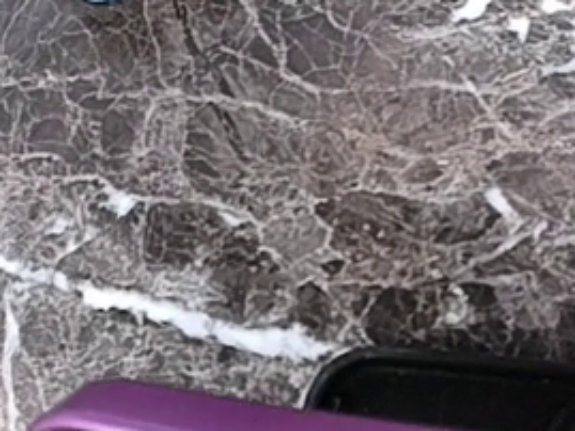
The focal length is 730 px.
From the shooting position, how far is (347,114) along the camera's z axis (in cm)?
17.6

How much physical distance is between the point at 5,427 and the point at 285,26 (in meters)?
0.126

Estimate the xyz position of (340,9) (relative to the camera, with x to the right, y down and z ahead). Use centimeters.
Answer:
(1.3, -5.5, 18.9)

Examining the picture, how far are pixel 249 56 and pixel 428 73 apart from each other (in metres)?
0.048

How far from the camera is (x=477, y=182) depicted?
15.9 cm

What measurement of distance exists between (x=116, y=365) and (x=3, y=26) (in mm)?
130

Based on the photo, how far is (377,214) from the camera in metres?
0.163

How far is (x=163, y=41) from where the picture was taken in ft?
0.669

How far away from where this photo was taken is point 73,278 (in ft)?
0.599

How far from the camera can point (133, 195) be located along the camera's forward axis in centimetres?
18.6

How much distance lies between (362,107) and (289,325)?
0.181 ft

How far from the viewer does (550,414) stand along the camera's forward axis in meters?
0.134

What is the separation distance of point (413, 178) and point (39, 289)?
0.099m

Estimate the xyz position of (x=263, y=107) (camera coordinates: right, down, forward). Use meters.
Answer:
(-0.006, -0.027, 0.184)

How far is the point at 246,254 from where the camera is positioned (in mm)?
169

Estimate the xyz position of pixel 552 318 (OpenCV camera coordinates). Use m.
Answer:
(0.054, 0.021, 0.142)

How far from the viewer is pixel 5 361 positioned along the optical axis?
0.591ft

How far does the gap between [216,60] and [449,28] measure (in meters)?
0.062
